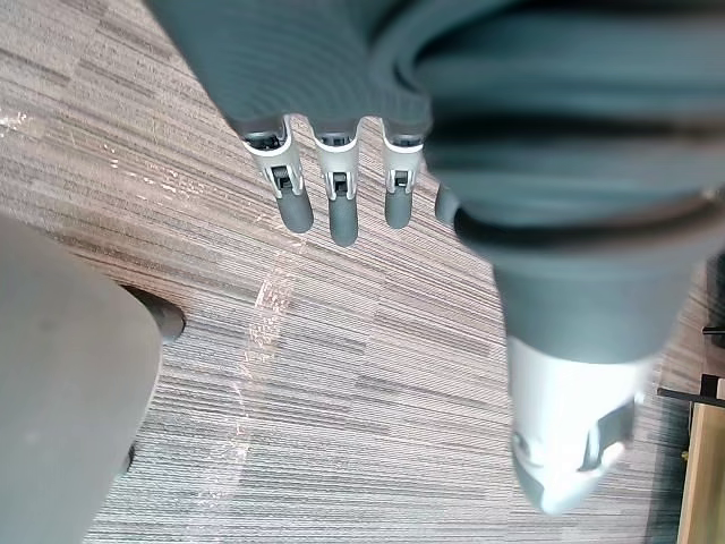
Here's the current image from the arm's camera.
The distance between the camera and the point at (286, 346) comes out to 0.569 m.
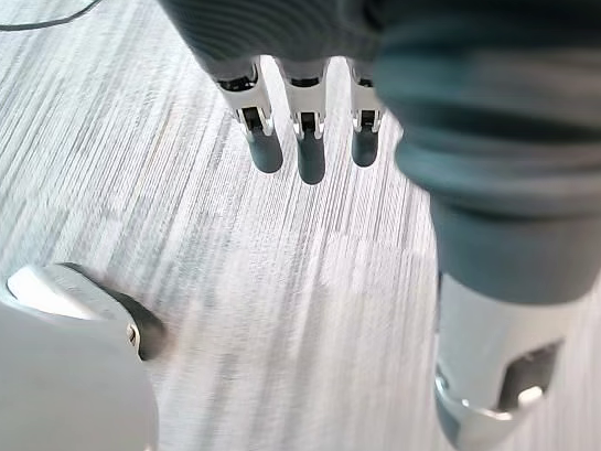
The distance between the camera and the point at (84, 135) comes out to 0.581 m.
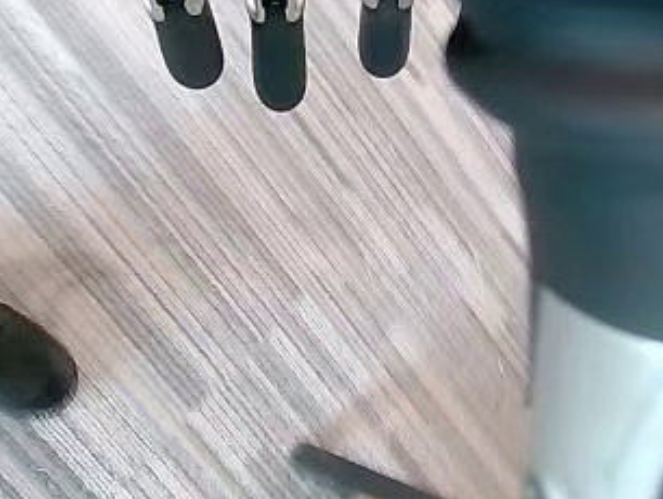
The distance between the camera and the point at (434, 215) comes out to 0.737 m.
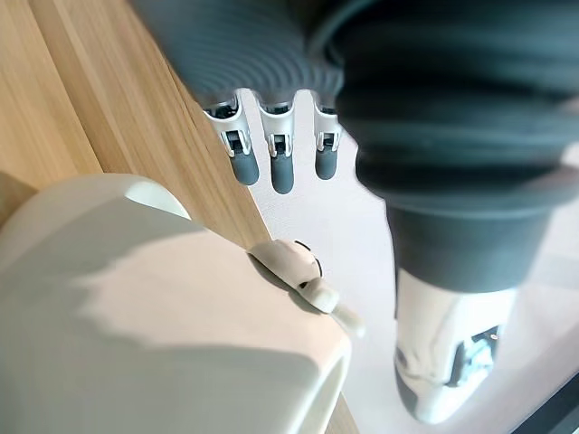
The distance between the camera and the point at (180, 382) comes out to 0.061 m.
